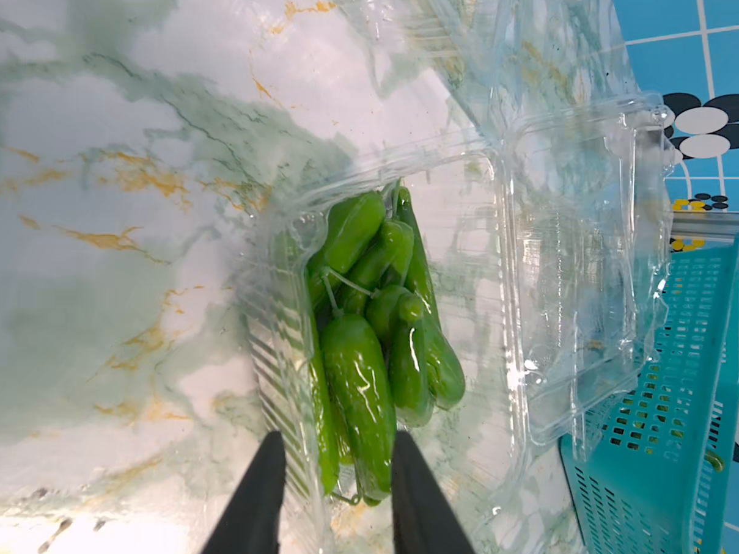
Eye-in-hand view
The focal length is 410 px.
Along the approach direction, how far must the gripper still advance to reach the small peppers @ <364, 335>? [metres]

Approx. 0.061 m

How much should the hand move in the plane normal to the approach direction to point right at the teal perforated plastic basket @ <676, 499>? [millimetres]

255 mm to the right and 220 mm down

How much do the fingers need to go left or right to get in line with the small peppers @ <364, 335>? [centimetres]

1.4 cm to the right

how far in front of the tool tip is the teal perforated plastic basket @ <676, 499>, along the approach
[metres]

Approx. 0.121 m

